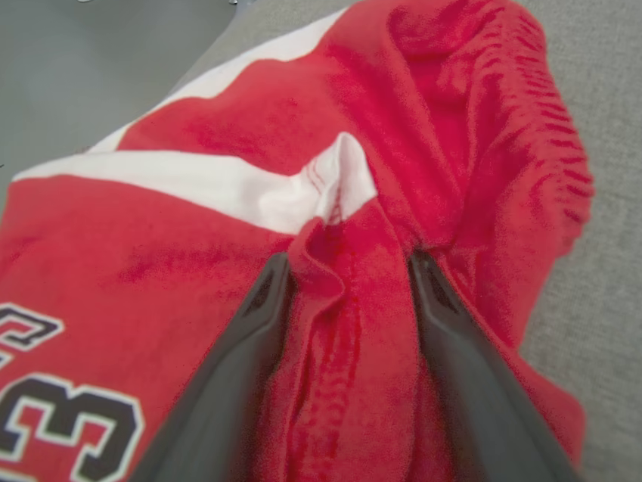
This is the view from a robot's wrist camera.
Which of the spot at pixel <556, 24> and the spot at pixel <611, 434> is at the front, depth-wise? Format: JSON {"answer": "spot at pixel <611, 434>"}
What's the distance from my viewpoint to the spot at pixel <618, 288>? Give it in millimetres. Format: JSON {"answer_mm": 78}
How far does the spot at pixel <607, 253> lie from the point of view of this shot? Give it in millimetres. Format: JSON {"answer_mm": 82}
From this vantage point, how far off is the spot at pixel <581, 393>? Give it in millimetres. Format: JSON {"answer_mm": 72}
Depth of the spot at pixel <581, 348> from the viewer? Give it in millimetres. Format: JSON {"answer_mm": 75}
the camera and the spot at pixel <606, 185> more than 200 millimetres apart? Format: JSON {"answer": false}
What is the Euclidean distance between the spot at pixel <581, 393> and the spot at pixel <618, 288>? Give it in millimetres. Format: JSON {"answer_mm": 26}
